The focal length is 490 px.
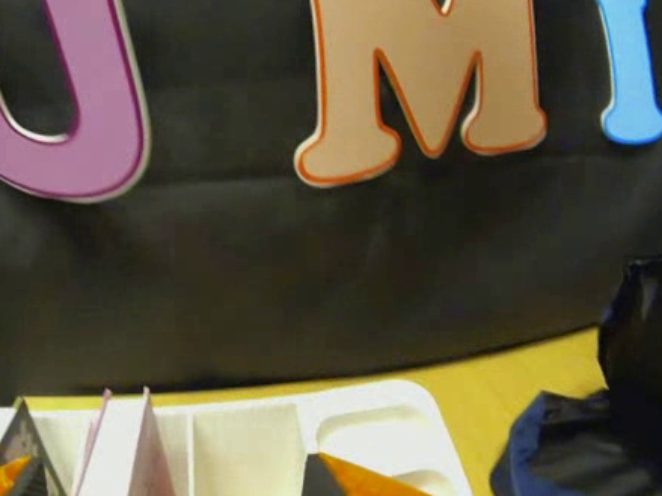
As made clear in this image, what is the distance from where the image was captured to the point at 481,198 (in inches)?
22.46

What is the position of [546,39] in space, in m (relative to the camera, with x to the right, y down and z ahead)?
(0.295, -0.285, 0.517)

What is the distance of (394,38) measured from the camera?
0.440 m

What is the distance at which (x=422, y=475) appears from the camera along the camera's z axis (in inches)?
11.54

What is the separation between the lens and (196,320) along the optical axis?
1.809 ft

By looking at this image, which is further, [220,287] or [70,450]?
[220,287]

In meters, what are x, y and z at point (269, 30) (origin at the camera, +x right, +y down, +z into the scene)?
(-0.045, -0.232, 0.414)

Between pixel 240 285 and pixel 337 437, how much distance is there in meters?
0.264

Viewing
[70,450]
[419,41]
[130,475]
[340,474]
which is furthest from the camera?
[419,41]

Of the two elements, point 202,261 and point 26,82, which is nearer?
point 26,82

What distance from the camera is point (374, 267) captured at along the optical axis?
57.2 centimetres

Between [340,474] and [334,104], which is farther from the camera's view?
[334,104]

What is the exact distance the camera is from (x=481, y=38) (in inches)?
18.70

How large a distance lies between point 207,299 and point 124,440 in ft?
1.013

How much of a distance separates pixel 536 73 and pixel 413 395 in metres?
0.444

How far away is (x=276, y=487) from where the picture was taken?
379 millimetres

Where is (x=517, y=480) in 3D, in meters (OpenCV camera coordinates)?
(0.212, 0.255, 0.418)

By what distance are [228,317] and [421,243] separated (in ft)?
0.822

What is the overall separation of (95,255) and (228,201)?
162 mm

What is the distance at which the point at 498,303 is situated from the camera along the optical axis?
65.4cm

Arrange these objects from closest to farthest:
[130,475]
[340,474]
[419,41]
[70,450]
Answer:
[340,474]
[130,475]
[70,450]
[419,41]

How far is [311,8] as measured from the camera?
0.412m

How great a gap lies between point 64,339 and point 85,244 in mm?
154
